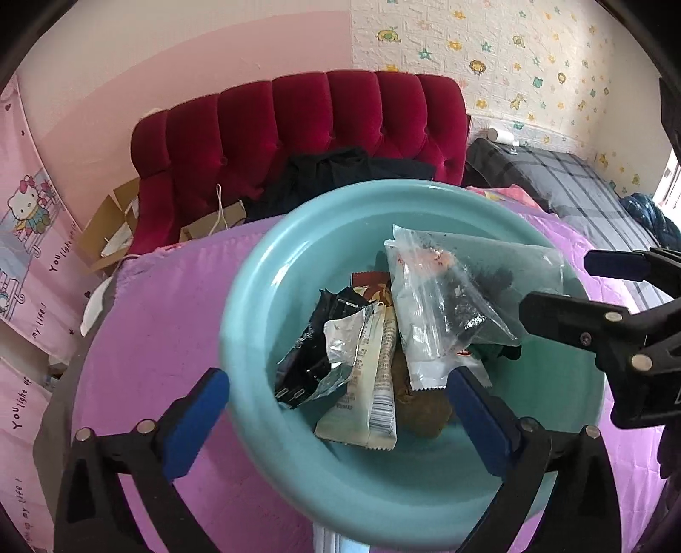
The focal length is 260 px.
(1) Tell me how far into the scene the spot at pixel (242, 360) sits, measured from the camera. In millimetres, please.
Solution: 130 millimetres
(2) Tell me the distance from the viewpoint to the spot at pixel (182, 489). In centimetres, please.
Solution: 14.7 centimetres
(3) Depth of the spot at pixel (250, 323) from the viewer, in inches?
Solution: 5.9 inches
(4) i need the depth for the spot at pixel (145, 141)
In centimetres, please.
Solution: 58.8 centimetres
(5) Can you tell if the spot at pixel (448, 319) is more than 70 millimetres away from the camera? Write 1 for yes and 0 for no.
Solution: 1
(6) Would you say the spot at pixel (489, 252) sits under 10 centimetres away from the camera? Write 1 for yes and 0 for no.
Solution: 0
